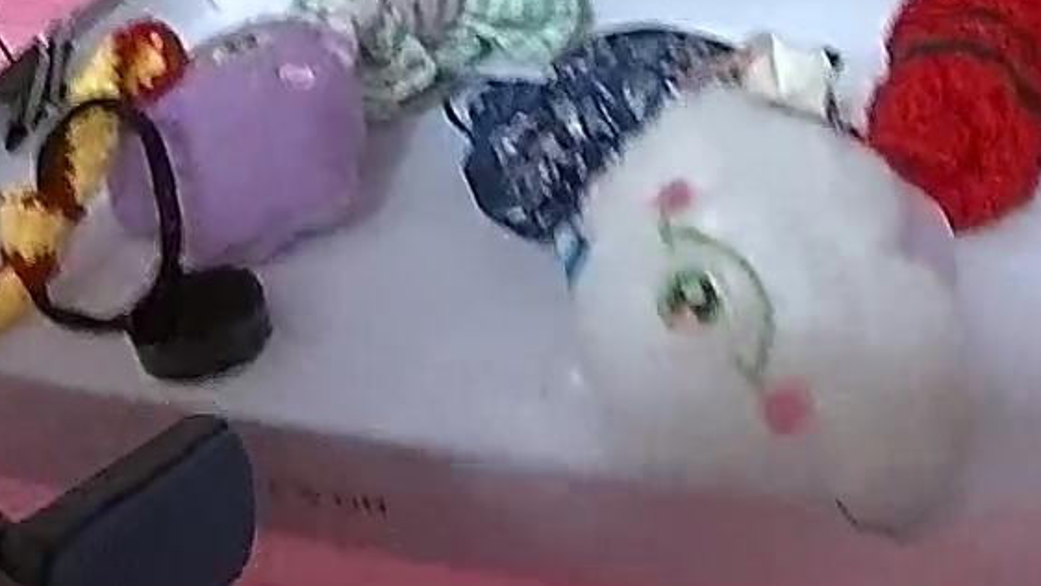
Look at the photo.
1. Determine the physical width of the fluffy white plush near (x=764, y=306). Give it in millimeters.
About 73 mm
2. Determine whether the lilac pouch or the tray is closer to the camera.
The tray
